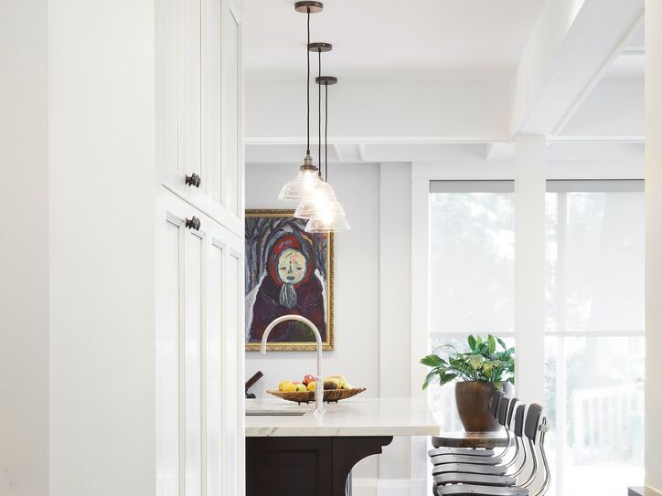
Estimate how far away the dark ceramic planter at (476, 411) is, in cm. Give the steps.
Endpoints: (476, 381), (476, 434)
Real size: about 35.6 cm
Size in the image = 434 - 381 = 53 px
Focal length: about 950 px
Distance from the camera = focal length * real size / size in the image = 950 * 35.6 / 53 = 638.1 cm
